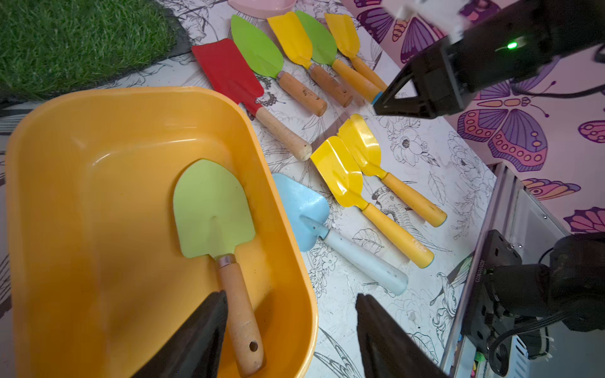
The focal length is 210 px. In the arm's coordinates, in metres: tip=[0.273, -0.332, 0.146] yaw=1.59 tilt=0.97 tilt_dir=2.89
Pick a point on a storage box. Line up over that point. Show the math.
Storage box: pixel (130, 94)
Spot straight below the gripper: (249, 301)
Gap right in the image: about -0.117 m
Gap up in the image: about 0.145 m
Image right, in the arm's axes = (cos(yaw), sin(yaw)) = (cos(1.59), sin(1.59)) = (-0.019, 1.000)
Image up, in the arm's axes = (-sin(yaw), cos(yaw)) = (-1.000, -0.019)
Move = gap right * image right + gap up * image up = -0.117 * (-0.019, 1.000) + 0.145 * (-1.000, -0.019) = (-0.143, -0.120) m
New position = tip + move = (0.273, -0.332) + (-0.143, -0.120) = (0.130, -0.452) m
Length of the move = sqrt((-0.143)^2 + (-0.120)^2) = 0.187 m
Lined up already (within 0.02 m)? 0.187 >= 0.02, so no
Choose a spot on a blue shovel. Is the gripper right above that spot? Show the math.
Blue shovel: pixel (301, 209)
Spot straight below the gripper: (249, 301)
Gap right in the image: about 0.060 m
Gap up in the image: about 0.093 m
Image right, in the arm's axes = (cos(yaw), sin(yaw)) = (cos(1.59), sin(1.59)) = (-0.019, 1.000)
Image up, in the arm's axes = (-sin(yaw), cos(yaw)) = (-1.000, -0.019)
Move = gap right * image right + gap up * image up = 0.060 * (-0.019, 1.000) + 0.093 * (-1.000, -0.019) = (-0.094, 0.058) m
New position = tip + move = (0.273, -0.332) + (-0.094, 0.058) = (0.179, -0.274) m
Length of the move = sqrt((-0.094)^2 + 0.058^2) = 0.110 m
Lined up (within 0.02 m)? 0.110 >= 0.02, so no
